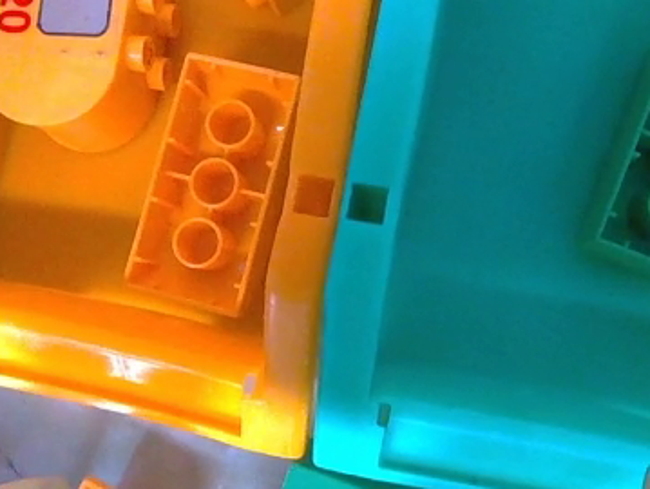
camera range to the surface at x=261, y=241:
18.2 centimeters
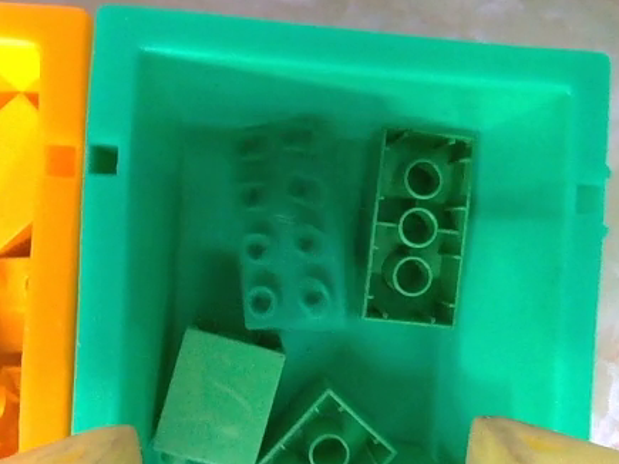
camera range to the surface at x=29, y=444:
12.2 centimeters
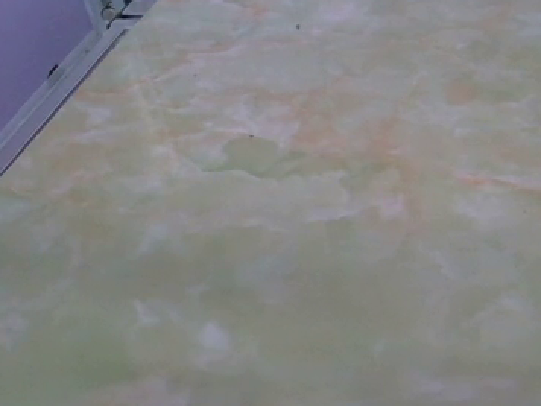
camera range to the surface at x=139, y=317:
21.7 centimeters
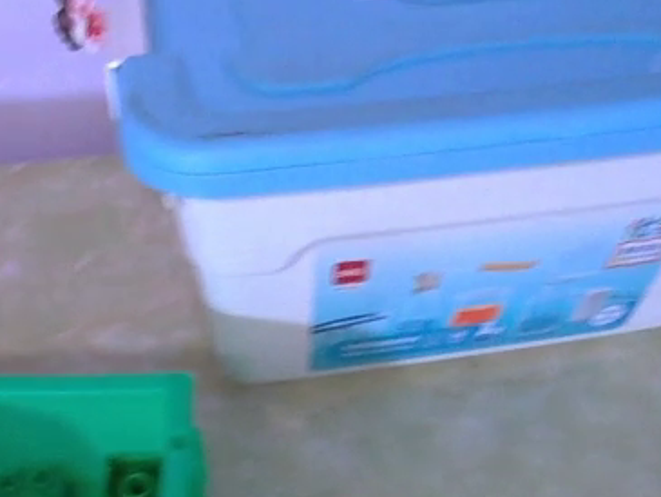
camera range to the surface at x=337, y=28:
31.2 centimeters
